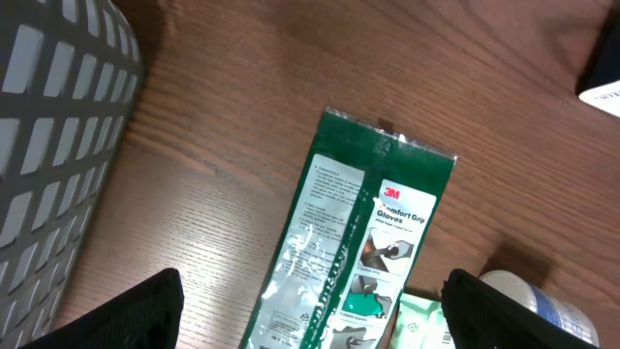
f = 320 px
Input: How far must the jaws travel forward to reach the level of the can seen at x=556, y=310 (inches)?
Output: Approximately 5.2 in.
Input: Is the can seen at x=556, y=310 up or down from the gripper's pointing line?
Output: The gripper should go down.
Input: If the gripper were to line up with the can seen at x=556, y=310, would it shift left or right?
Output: Right, no doubt.
